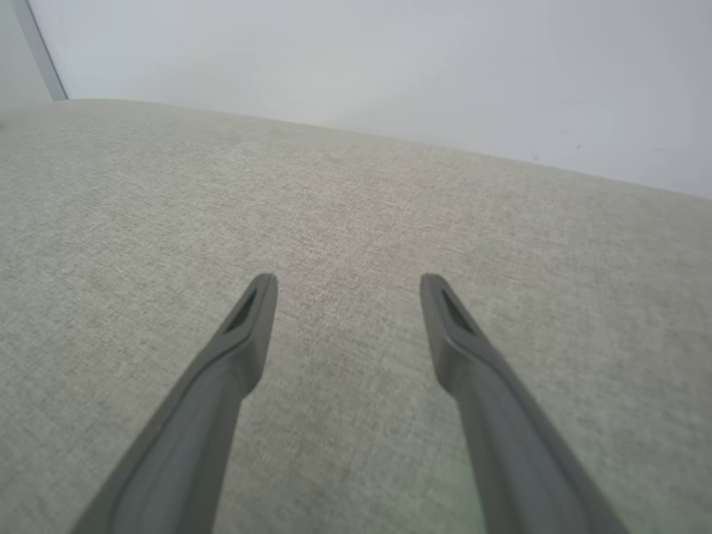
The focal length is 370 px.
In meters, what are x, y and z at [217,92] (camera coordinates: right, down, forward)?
(-0.228, -0.289, 0.581)

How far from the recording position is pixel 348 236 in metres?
0.176

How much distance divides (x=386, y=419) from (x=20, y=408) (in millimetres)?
112

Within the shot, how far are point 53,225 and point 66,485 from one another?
0.147 m

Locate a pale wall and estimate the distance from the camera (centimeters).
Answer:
(391, 67), 43.9 centimeters

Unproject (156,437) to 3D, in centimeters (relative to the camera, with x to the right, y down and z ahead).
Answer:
(-3.4, 2.9, 6.0)

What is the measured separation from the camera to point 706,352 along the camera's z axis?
124mm

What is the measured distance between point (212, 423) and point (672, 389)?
0.444ft

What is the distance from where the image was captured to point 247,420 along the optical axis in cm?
10.3

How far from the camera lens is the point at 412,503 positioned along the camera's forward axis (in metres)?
0.088

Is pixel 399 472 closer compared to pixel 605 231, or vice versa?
pixel 399 472

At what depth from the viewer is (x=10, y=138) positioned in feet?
0.994

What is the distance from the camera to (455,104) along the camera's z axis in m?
0.431

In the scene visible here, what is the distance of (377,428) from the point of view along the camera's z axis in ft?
0.337

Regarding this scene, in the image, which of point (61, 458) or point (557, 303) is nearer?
point (61, 458)

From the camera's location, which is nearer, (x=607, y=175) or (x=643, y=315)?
(x=643, y=315)

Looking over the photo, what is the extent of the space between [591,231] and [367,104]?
14.58 inches

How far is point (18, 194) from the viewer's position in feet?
0.683
